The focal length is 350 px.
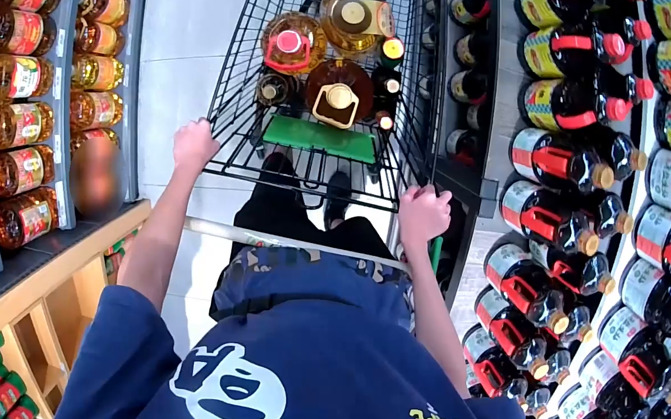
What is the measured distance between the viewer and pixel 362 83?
0.80 metres

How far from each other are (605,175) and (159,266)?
63.7 centimetres

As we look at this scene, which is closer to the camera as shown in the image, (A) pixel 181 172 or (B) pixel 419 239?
(A) pixel 181 172

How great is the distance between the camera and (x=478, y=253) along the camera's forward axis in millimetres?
705

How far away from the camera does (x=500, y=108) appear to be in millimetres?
620

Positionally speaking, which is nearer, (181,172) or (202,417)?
(202,417)

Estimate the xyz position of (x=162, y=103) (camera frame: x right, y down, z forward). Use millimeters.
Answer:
(-758, -484, 1350)

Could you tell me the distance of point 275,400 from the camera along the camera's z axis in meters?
0.23

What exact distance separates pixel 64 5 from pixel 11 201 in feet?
2.32

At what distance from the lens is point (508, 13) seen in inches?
22.29

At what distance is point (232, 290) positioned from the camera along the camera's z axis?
0.51m

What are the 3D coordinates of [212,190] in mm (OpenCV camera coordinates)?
(-620, -98, 1672)

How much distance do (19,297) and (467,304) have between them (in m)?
1.19

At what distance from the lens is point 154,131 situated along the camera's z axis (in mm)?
1385

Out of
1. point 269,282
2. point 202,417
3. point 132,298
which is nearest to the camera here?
point 202,417

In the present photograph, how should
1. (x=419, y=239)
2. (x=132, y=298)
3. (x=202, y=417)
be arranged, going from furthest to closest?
1. (x=419, y=239)
2. (x=132, y=298)
3. (x=202, y=417)

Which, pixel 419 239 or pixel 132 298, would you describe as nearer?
pixel 132 298

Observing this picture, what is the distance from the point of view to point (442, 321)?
20.25 inches

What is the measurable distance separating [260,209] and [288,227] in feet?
0.27

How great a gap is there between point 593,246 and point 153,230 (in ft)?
2.10

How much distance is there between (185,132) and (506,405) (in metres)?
0.66

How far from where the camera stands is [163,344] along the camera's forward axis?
0.28 metres

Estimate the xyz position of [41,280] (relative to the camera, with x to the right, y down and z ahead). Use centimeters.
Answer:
(-87.0, 21.0, 73.9)
